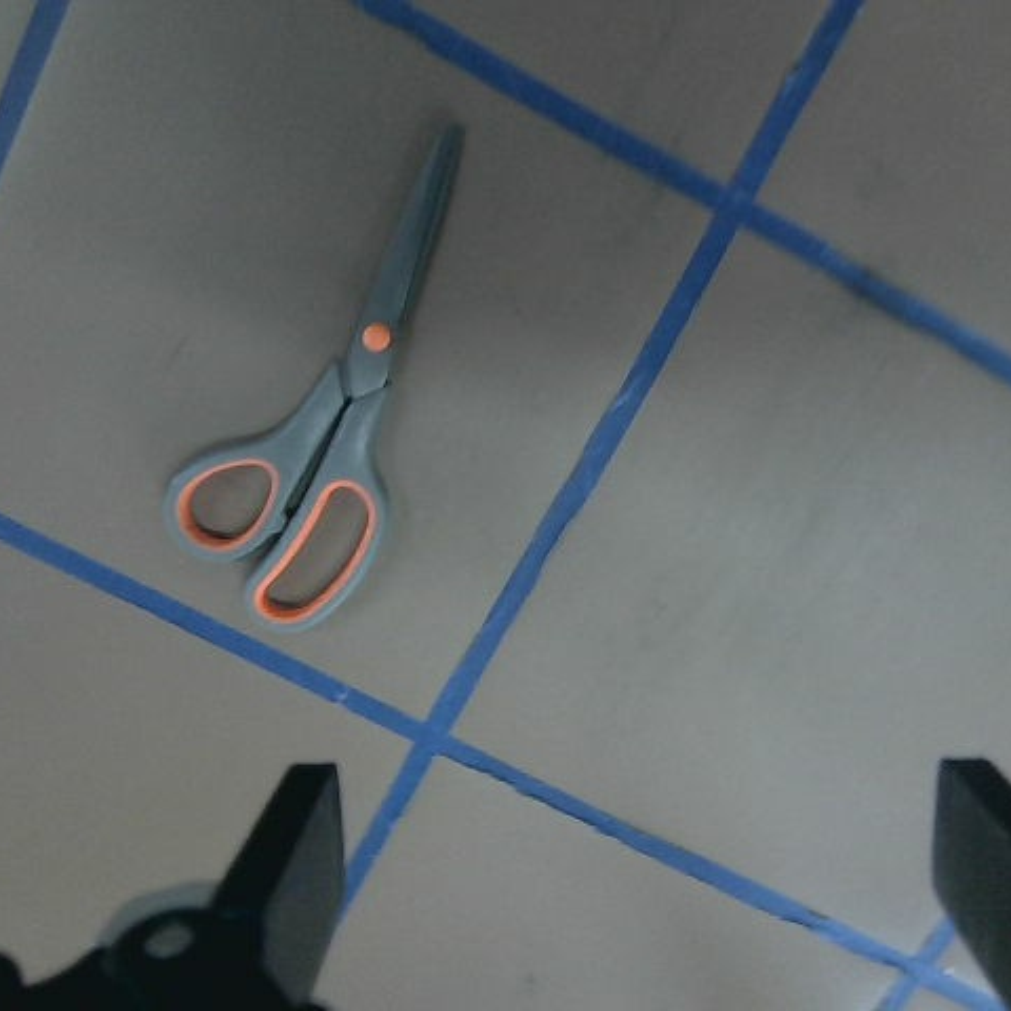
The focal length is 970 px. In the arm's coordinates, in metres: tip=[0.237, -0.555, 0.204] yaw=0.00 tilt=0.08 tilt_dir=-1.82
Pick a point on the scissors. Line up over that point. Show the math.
Scissors: at (300, 472)
Spot straight below the gripper: (599, 564)
Gap right in the picture ≈ -0.108 m
Gap up in the picture ≈ 0.036 m
Picture right, in the arm's axes = (cos(yaw), sin(yaw)) = (cos(0.00), sin(0.00)) = (1.000, 0.000)
Picture up, in the arm's axes = (-sin(yaw), cos(yaw)) = (0.000, 1.000)
Move = gap right × picture right + gap up × picture up = -0.108 × (1.000, 0.000) + 0.036 × (0.000, 1.000) = (-0.108, 0.036) m
New position = tip + move = (0.237, -0.555) + (-0.108, 0.036) = (0.129, -0.519) m
Distance to move = √((-0.108)² + 0.036²) = 0.114 m
Already lined up (within 0.02 m)? 0.114 ≥ 0.02, so no
